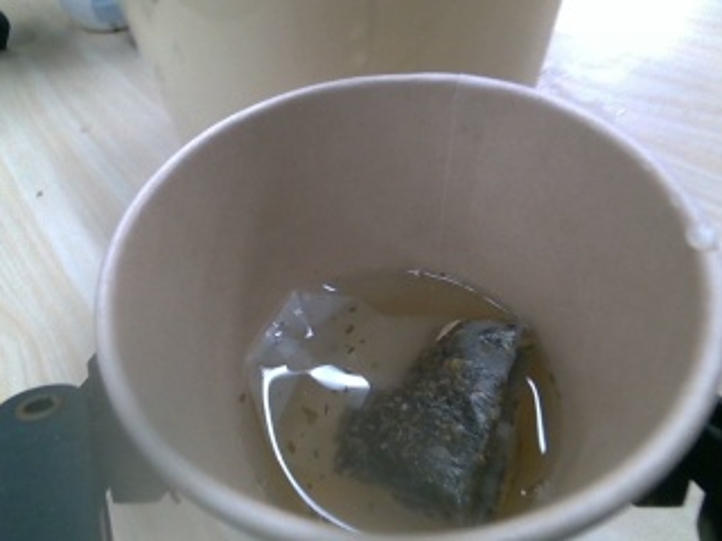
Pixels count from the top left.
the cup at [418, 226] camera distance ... 5.5 in
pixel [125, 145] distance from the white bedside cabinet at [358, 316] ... white bedside cabinet not visible
